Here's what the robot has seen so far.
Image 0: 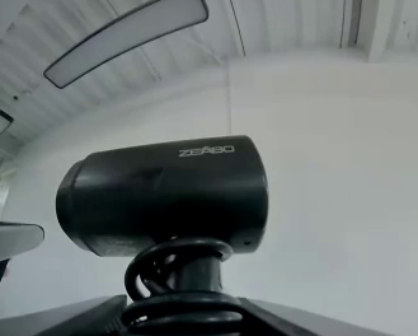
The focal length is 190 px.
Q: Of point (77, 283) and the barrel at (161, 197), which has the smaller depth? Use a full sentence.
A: Between point (77, 283) and the barrel at (161, 197), the one that comes first in depth is the barrel at (161, 197).
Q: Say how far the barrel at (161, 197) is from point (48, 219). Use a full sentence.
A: The barrel at (161, 197) and point (48, 219) are 172.6 centimeters apart.
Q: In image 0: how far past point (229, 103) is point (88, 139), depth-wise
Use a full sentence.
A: Along the optical axis, point (88, 139) is offset behind point (229, 103) by 32.6 centimeters.
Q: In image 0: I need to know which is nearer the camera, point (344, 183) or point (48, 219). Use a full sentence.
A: Between point (344, 183) and point (48, 219), the one more in the foreground is point (344, 183).
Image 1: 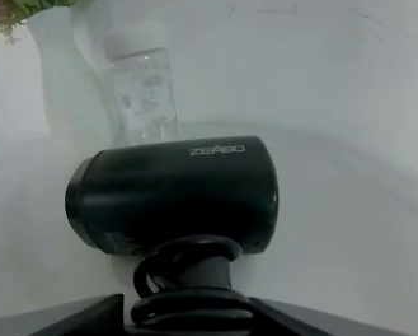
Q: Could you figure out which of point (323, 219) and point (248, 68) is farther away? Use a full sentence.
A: Between point (323, 219) and point (248, 68), the object deeper in the scene is point (248, 68).
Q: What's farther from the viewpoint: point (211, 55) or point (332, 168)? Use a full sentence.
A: In terms of distance to the camera, between point (211, 55) and point (332, 168) the larger belongs to point (211, 55).
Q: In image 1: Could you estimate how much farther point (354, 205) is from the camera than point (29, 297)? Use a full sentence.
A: The depth gap between point (29, 297) and the farther point (354, 205) is 7.1 centimeters.
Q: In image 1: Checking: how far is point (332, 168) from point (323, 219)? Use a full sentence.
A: As the crow flies, point (332, 168) to point (323, 219) is 7.6 centimeters.
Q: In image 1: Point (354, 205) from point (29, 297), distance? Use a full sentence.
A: Between point (354, 205) and point (29, 297), the distance is 34.9 centimeters.
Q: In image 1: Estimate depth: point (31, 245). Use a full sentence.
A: Point (31, 245) appears at a camera distance of 14.6 centimeters.
